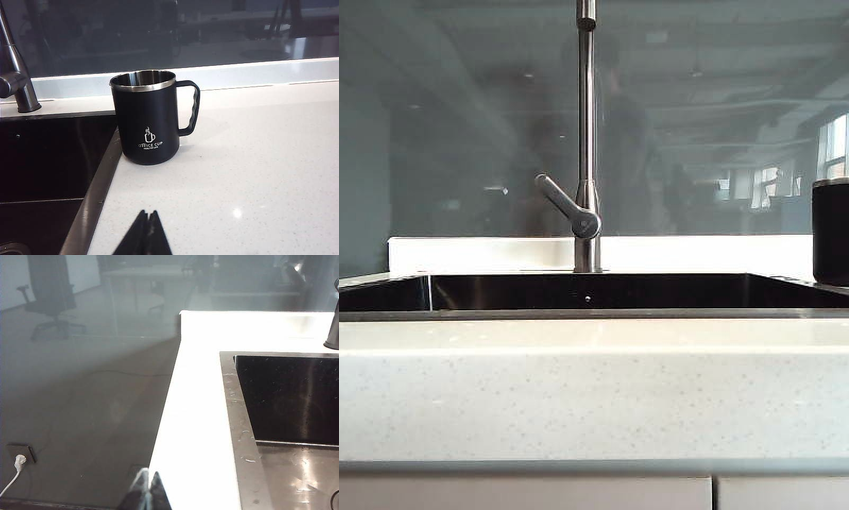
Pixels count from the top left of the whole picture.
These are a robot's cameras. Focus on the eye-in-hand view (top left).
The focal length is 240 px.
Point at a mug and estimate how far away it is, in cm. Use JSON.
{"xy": [147, 117], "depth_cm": 29.0}
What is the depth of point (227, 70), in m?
0.59
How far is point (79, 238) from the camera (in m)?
0.22
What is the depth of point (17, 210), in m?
0.53
